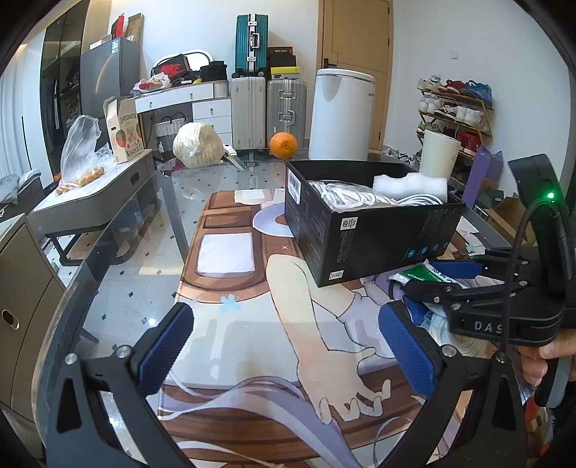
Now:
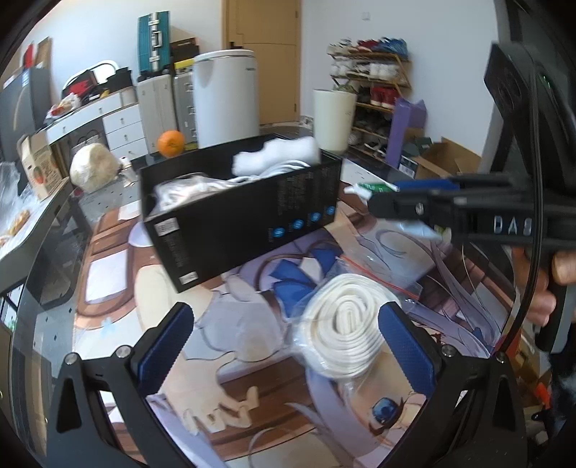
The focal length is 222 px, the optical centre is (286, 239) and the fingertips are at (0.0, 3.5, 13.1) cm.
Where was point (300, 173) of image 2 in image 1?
[441, 208]
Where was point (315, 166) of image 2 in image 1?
[449, 204]
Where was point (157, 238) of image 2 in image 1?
[334, 231]
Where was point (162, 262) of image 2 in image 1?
[323, 254]
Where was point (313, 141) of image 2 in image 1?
[445, 182]
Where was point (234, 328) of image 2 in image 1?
[374, 327]
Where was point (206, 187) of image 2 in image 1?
[375, 198]
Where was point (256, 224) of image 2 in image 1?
[403, 242]
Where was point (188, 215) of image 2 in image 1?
[364, 218]
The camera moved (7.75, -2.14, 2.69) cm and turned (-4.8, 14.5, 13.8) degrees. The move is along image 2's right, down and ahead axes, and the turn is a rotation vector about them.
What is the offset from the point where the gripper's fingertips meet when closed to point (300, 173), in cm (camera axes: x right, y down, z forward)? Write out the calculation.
In image 1: (441, 208)
Lens distortion: too large to triangulate
Depth ≈ 17.2 cm
Right of the camera ≈ 1.1 cm
Down from the camera ≈ -5.3 cm
Offset = (right, down, depth) − fingertips = (1.1, -5.3, 17.2) − (0.0, 3.5, 13.1) = (1.1, -8.8, 4.1) cm
Would closing now pinch that exact spot? no
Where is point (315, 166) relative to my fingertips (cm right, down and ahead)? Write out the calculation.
In image 1: (449, 204)
Lens distortion: too large to triangulate
Depth ≈ 17.8 cm
Right of the camera ≈ 2.4 cm
Down from the camera ≈ -6.2 cm
Offset = (right, down, depth) − fingertips = (2.4, -6.2, 17.8) − (0.0, 3.5, 13.1) = (2.4, -9.7, 4.7) cm
Would closing now pinch that exact spot? no
